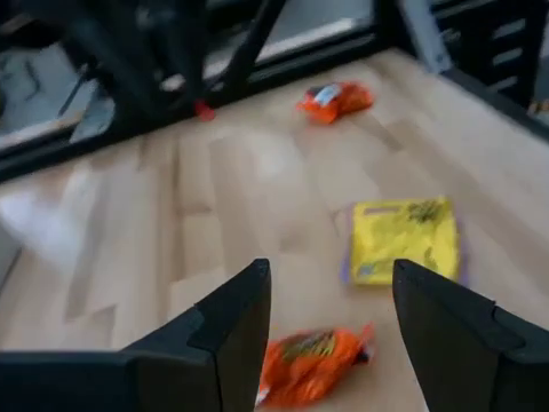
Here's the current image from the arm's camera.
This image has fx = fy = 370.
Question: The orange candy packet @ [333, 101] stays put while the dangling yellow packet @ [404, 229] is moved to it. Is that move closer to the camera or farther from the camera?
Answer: farther

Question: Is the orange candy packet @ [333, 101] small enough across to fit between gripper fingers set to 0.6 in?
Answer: No.

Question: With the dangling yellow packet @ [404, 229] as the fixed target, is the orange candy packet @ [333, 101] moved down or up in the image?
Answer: down

